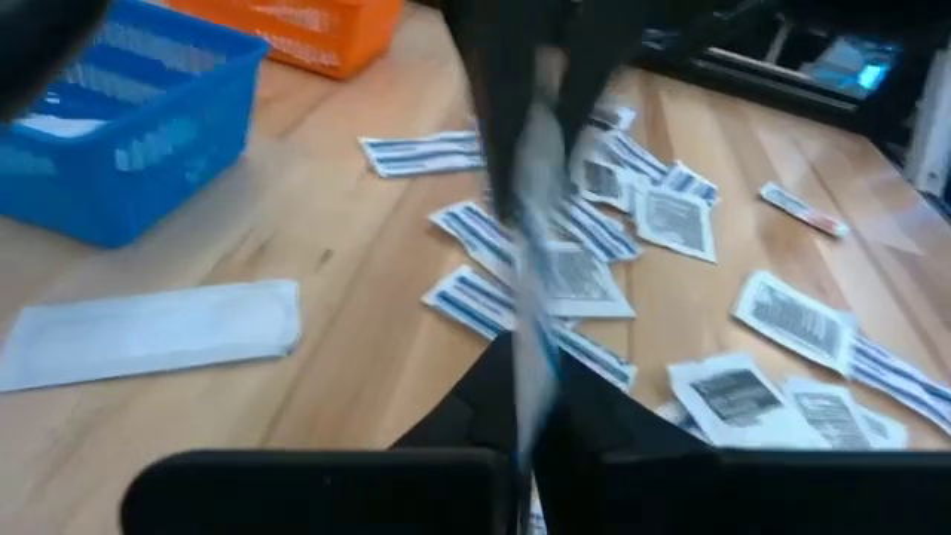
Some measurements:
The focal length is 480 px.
Horizontally speaking, is the blue-striped packet at x=599, y=232 right of the tool tip?
Yes
Measure how far the orange tray at x=329, y=36 is from the gripper's fingertips. Use a full sentence.
The distance separating the orange tray at x=329, y=36 from the fingertips is 11.5 inches.
Robot, how far forward along the approach axis is the blue-striped packet at x=599, y=232 from your fingertips? Use a full sentence.
The forward distance from the fingertips along the tool axis to the blue-striped packet at x=599, y=232 is 6.4 inches.
Give the straight-line distance between the plain white packet at x=116, y=336 and the tool tip. Use a full sentence.
The straight-line distance between the gripper tips and the plain white packet at x=116, y=336 is 5.7 inches.
